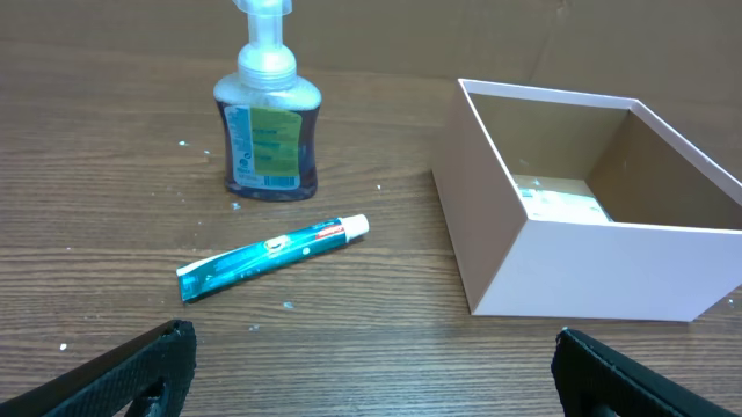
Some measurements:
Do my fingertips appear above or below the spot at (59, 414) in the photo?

above

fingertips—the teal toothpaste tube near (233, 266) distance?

roughly 19.9 centimeters

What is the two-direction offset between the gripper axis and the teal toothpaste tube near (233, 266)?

left: 9.9 centimeters, then down: 8.3 centimeters

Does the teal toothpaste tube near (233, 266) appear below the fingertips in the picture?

no

